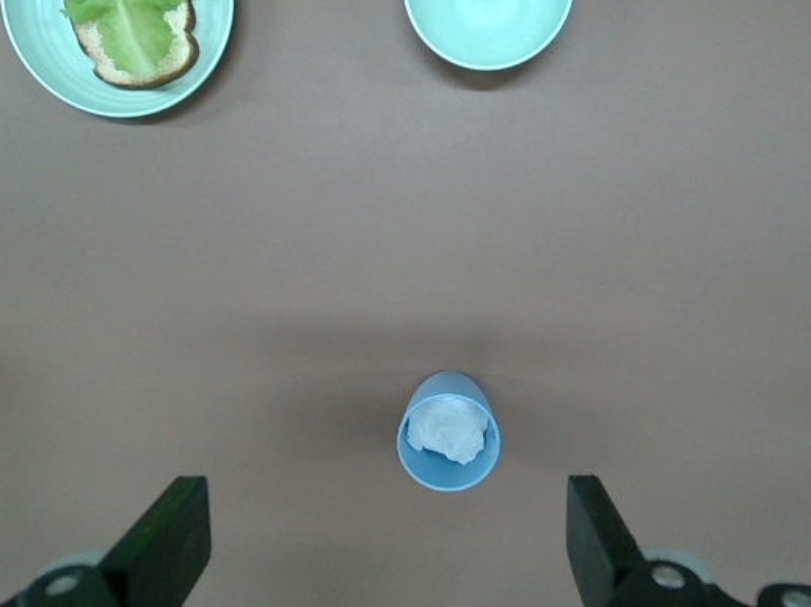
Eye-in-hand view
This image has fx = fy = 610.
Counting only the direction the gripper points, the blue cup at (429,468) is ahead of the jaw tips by 32.7 cm.
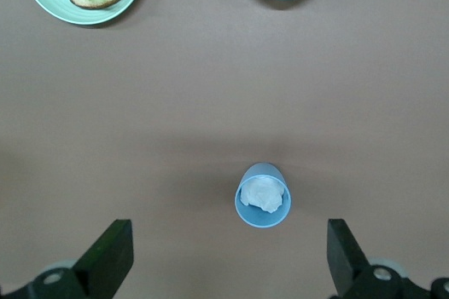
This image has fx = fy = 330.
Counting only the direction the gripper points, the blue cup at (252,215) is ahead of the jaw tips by 32.7 cm.
